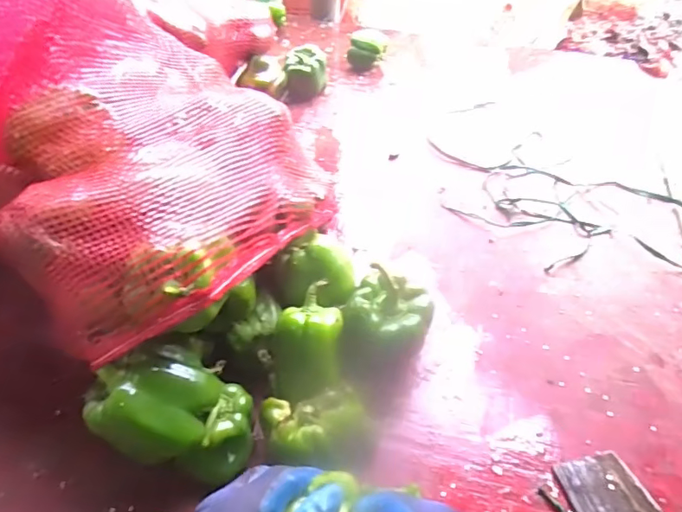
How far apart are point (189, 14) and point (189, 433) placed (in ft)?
2.036

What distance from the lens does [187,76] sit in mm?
570

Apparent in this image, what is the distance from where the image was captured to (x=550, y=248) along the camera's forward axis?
69.3cm

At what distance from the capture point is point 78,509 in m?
0.449

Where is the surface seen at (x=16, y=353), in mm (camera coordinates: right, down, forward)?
(-344, 103, 534)

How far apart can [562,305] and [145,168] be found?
0.506 m

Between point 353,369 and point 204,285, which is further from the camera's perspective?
point 353,369

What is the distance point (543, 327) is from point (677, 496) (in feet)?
0.673

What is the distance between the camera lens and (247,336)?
0.520m

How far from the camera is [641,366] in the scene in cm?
57.6

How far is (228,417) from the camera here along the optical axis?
1.493 feet

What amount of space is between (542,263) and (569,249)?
5.4 centimetres

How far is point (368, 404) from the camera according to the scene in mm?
504

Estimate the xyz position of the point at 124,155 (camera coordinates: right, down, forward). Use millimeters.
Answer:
(-186, -87, 433)

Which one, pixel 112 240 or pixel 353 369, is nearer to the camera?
pixel 112 240

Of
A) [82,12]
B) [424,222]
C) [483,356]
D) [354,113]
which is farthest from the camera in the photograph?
[354,113]

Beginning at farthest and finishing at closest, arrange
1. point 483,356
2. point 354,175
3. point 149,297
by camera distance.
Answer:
point 354,175, point 483,356, point 149,297

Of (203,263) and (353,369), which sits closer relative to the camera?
(203,263)

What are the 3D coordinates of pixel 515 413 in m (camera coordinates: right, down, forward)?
(0.184, 0.167, 0.532)

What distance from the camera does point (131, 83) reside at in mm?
491

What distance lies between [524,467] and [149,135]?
47.5 centimetres

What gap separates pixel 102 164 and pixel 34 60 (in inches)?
4.29

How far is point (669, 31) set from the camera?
6.018 ft
